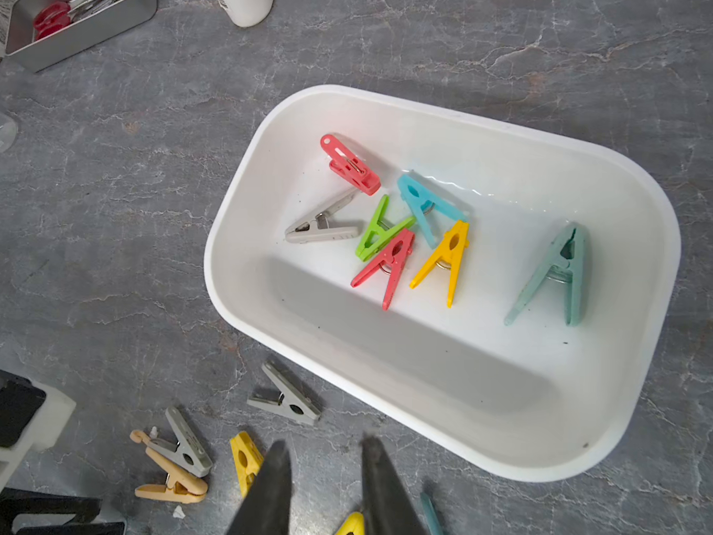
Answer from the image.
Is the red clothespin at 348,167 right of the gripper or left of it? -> Right.
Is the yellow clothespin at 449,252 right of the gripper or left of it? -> Right.
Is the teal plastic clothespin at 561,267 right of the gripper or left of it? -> Right.
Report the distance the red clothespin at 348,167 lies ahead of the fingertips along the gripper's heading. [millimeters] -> 204 mm.
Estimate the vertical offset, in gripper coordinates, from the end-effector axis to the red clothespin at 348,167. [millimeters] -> 28 mm up.
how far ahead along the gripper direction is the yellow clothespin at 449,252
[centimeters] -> 15.7 cm.
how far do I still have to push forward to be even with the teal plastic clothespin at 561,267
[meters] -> 0.134 m.
